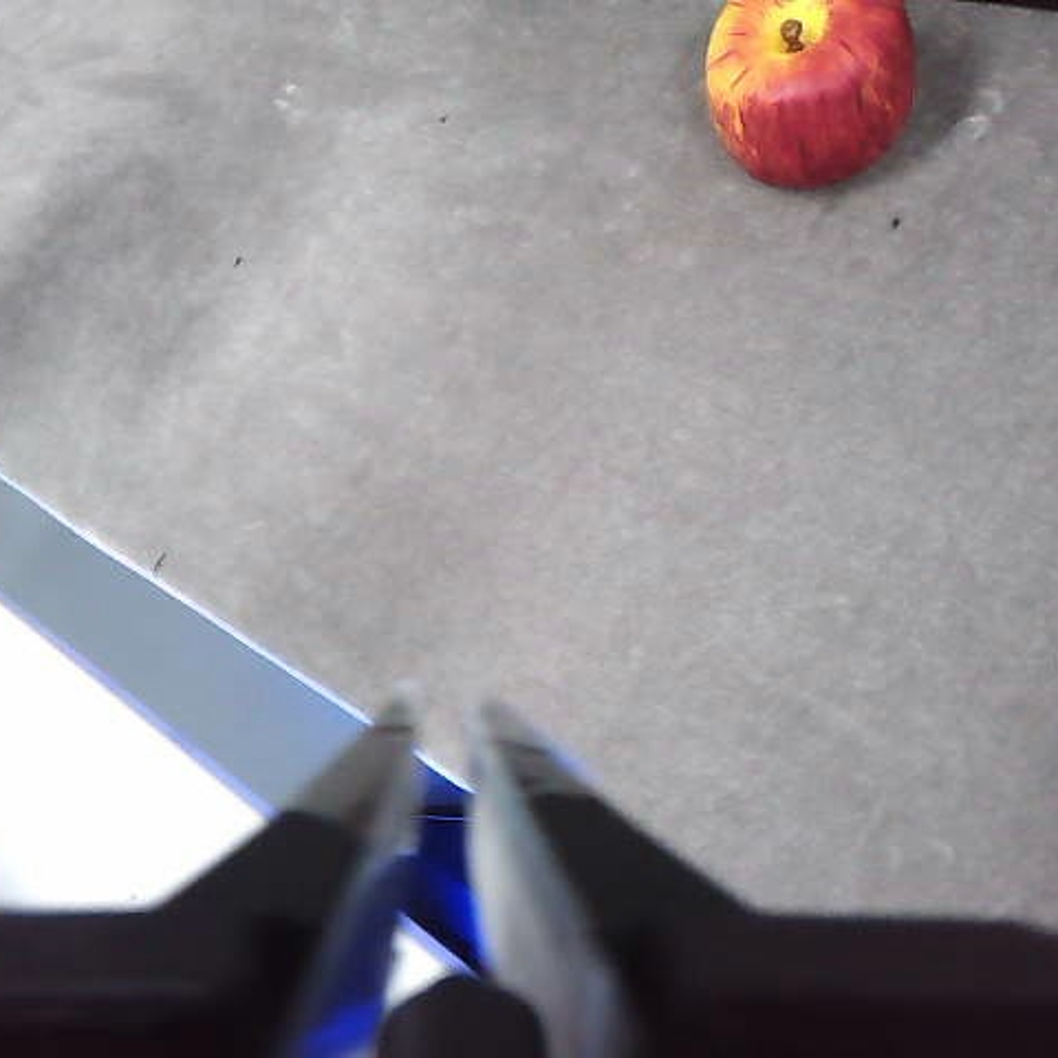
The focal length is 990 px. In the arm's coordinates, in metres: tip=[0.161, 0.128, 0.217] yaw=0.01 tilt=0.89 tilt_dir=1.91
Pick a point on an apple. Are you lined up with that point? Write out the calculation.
Apple: at (812, 78)
Going straight down, the gripper lands at: (686, 890)
Offset right in the image ≈ 0.075 m
Offset up in the image ≈ 0.244 m
Image right, in the arm's axes = (cos(yaw), sin(yaw)) = (cos(0.01), sin(0.01)) = (1.000, 0.010)
Image up, in the arm's axes = (-sin(yaw), cos(yaw)) = (-0.010, 1.000)
Move = offset right · image right + offset up · image up = 0.075 · (1.000, 0.010) + 0.244 · (-0.010, 1.000) = (0.073, 0.245) m
Target = tip + move = (0.161, 0.128) + (0.073, 0.245) = (0.234, 0.373) m
Distance to move = √(0.073² + 0.245²) = 0.256 m
Lined up (within 0.02 m)? 0.256 ≥ 0.02, so no
